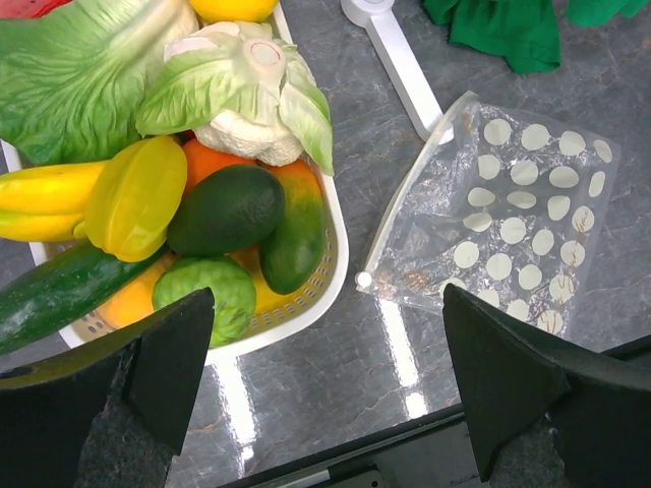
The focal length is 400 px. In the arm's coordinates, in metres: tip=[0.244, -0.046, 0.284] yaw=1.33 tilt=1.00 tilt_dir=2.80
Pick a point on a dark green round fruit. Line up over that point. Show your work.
Dark green round fruit: at (234, 208)
Where the gripper would land: (294, 294)
Error right in the picture ≈ -0.045 m
Error up in the picture ≈ 0.057 m
Picture right, in the arm's axes = (cos(yaw), sin(yaw)) = (cos(1.33), sin(1.33)) = (0.238, 0.971)
Picture up, in the arm's axes = (-sin(yaw), cos(yaw)) = (-0.971, 0.238)
Move = error right * picture right + error up * picture up = -0.045 * (0.238, 0.971) + 0.057 * (-0.971, 0.238) = (-0.066, -0.030) m
Goal = tip + move = (0.244, -0.046) + (-0.066, -0.030) = (0.178, -0.076) m
Length of the move = sqrt((-0.066)^2 + (-0.030)^2) = 0.072 m
Lined up to begin with (within 0.02 m)? 0.072 >= 0.02, so no
